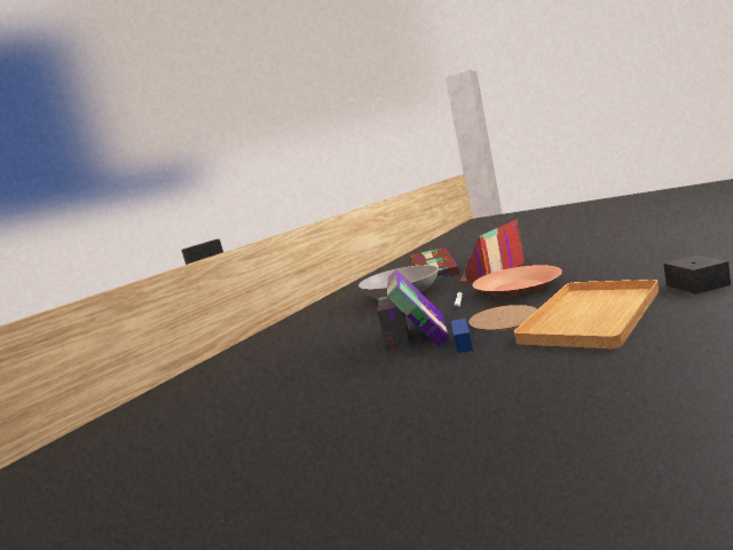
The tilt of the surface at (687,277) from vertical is 0 deg.
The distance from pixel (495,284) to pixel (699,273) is 0.33 metres.
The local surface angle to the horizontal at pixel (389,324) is 90 deg.
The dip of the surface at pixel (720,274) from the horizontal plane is 90 deg.
